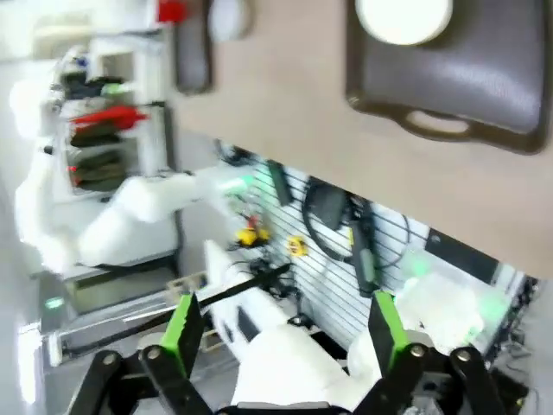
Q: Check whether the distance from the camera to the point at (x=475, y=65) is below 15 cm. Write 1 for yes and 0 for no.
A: 0
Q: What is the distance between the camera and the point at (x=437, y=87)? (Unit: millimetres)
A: The camera is 329 mm from the point at (x=437, y=87).
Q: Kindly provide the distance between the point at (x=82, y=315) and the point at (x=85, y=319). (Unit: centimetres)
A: I get 27.9 cm.
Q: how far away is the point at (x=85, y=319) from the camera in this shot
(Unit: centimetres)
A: About 354.4 cm from the camera.
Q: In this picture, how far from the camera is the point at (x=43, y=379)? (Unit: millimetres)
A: About 2577 mm from the camera.
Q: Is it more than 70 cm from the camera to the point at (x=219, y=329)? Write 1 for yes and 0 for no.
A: 1
